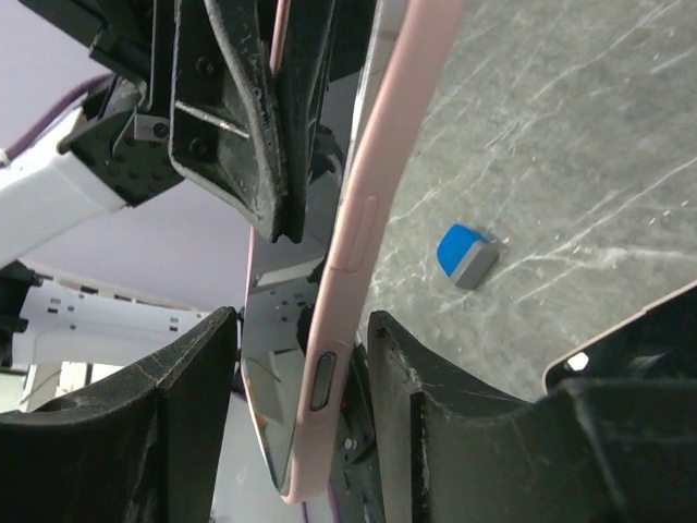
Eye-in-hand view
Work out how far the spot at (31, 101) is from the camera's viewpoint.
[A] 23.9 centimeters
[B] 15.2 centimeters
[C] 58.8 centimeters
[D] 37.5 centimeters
[C]

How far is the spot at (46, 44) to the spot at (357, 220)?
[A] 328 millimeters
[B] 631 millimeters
[B]

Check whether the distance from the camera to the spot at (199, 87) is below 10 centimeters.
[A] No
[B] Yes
[A]

